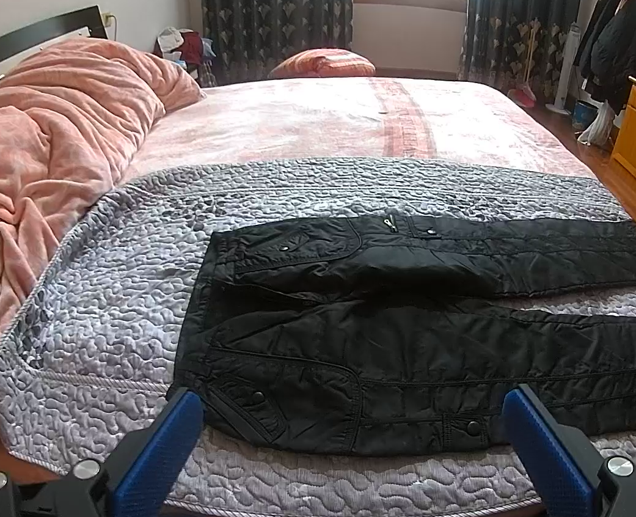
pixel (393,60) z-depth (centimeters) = 302
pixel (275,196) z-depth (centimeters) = 79
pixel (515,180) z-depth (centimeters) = 83
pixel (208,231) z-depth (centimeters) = 70
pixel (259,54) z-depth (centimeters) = 295
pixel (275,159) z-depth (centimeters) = 95
